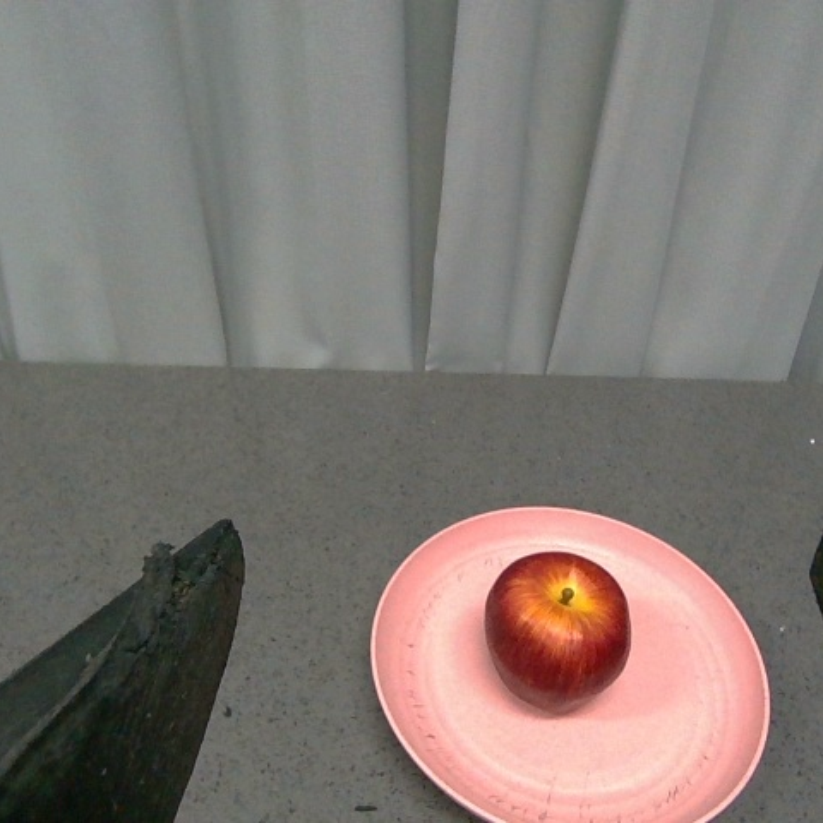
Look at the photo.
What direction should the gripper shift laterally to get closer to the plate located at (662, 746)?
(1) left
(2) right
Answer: 2
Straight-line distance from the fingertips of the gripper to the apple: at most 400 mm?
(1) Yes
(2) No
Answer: 1
